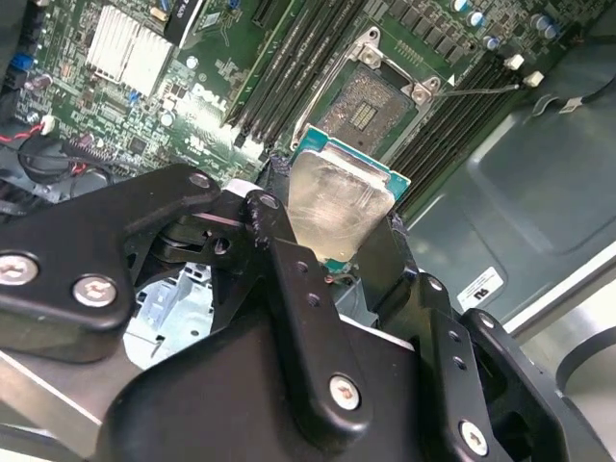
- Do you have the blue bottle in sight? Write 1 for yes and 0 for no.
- 0
- Need depth of pixel <499, 32> from the camera. Tell me briefly.
- Around 25.1 centimetres.
- the depth at pixel <131, 48>? Answer in a sentence.
- It's roughly 24.8 centimetres from the lens.
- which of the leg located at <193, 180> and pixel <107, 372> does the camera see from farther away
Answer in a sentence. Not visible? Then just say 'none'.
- none
- what's the real distance the cpu located at <339, 204> to pixel <457, 274>
Tell me briefly. Not visible? Then just say 'none'.
- Straight line: 14.7 centimetres.
- Is the thin lever rod located at <472, 91> more than 50 centimetres from where the picture was taken? Write 1 for yes and 0 for no. Not visible? Then just say 'none'.
- 0
